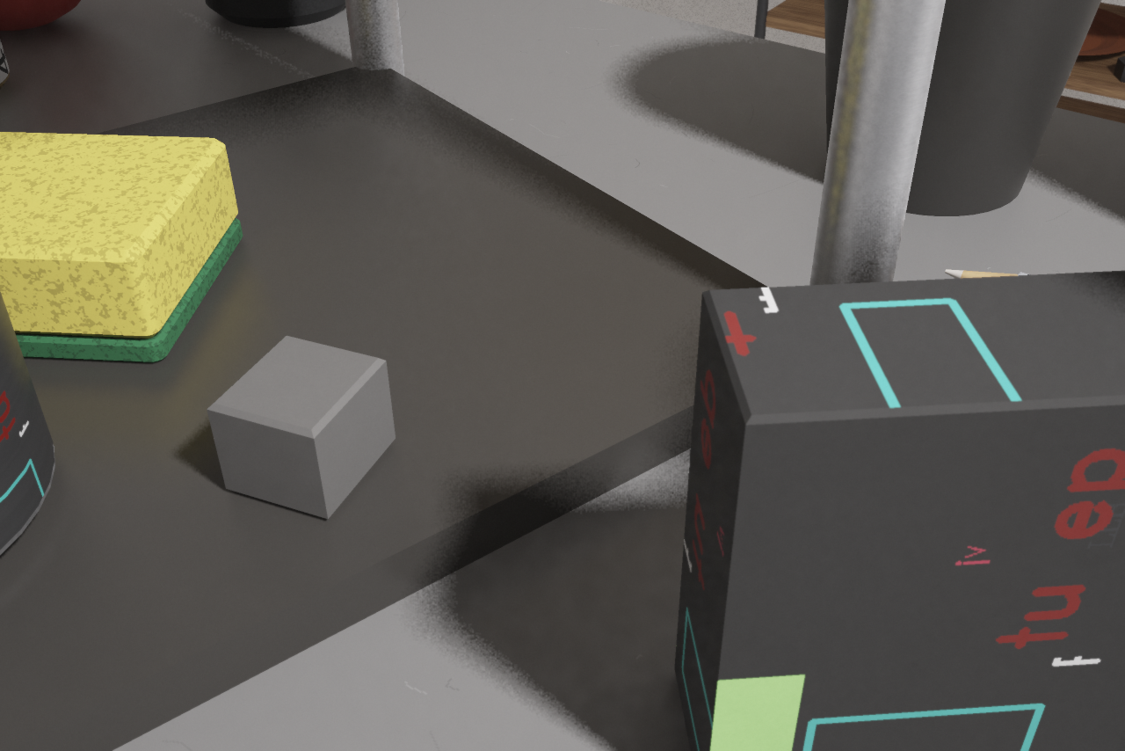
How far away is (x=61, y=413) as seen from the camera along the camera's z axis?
0.799 ft

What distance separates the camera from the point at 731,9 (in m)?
2.826

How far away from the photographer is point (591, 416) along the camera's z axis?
9.50 inches

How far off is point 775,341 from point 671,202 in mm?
206

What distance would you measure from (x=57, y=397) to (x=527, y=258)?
4.58 inches

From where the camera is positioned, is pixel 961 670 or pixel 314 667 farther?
pixel 314 667

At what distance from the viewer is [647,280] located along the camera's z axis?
0.286m

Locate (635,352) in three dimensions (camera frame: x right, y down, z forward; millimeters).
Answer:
(16, -5, 260)

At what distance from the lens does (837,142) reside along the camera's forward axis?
236mm

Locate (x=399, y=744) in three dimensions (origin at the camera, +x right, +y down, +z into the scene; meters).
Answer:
(-0.027, 0.061, 0.190)

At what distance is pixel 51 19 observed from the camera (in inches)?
18.42

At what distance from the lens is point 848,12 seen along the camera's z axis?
223 mm

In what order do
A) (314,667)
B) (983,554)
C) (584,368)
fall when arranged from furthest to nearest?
1. (584,368)
2. (314,667)
3. (983,554)

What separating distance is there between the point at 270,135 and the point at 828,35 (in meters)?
0.172

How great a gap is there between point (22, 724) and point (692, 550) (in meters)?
0.108

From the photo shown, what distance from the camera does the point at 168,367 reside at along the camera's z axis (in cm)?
25.7

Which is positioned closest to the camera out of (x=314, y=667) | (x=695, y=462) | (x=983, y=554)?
(x=983, y=554)

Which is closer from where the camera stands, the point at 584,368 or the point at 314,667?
the point at 314,667

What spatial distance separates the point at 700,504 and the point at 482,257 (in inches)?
5.71

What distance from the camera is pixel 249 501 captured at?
0.221 metres

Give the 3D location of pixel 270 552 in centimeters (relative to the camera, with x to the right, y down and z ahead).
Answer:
(-5.3, 3.2, 20.9)

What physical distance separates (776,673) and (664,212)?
0.664 feet
